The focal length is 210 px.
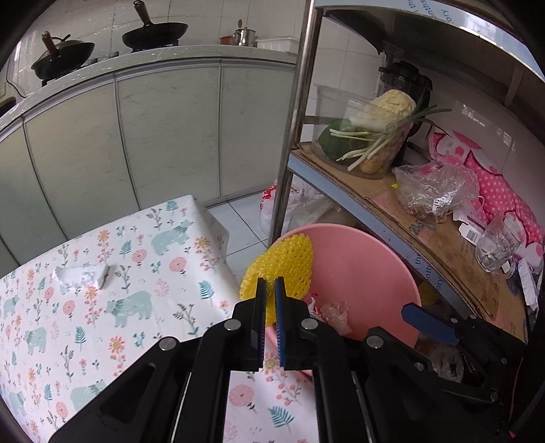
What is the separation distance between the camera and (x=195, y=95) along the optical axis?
624 mm

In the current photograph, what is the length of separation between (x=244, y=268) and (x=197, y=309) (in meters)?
0.639

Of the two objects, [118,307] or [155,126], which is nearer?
[118,307]

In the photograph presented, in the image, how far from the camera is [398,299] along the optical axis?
264 mm

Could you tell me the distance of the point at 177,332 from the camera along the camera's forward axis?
0.182 meters

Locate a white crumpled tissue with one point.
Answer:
(81, 276)

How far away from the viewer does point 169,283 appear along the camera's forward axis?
0.221 m

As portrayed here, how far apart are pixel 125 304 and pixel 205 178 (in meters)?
0.796

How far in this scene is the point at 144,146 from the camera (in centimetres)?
63.4

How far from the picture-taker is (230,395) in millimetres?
144

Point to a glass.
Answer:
(493,248)

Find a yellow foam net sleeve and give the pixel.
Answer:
(282,262)

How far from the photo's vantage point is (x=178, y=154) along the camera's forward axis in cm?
75.0

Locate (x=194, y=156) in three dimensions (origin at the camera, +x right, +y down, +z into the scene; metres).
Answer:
(-0.319, -0.313, 0.797)

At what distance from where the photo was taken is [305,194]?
33.65 inches

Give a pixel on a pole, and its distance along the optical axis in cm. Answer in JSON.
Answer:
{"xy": [292, 112], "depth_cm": 40.0}

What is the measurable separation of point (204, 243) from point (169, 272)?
2.32 inches

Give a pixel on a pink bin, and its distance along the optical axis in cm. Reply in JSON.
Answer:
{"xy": [368, 269], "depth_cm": 32.1}

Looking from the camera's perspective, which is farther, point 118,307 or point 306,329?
point 118,307

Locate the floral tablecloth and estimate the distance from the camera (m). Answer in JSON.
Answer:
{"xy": [102, 323], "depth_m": 0.164}

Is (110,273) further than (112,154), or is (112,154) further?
(112,154)

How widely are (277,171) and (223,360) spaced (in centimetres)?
115.0

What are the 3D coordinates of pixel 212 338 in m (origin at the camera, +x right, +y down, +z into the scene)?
(-0.022, 0.041, 0.070)
